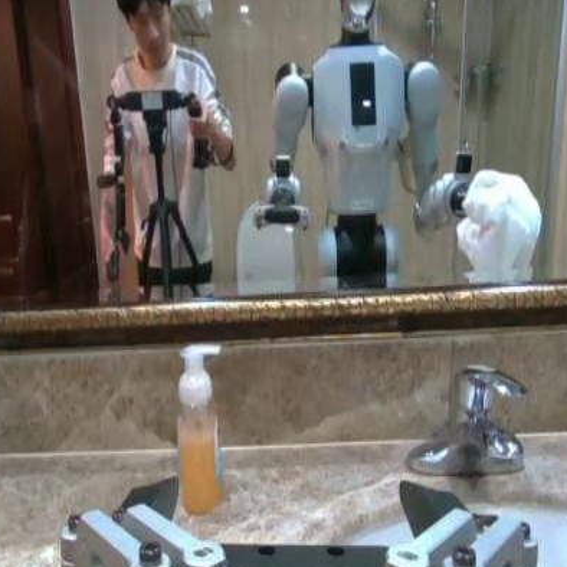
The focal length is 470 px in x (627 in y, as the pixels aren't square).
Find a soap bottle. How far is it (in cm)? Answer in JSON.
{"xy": [197, 425], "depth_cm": 58.3}
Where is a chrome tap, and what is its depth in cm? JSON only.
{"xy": [472, 446], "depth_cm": 60.6}
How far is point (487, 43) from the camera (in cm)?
234.6
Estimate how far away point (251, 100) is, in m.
2.61
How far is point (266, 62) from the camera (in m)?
2.52
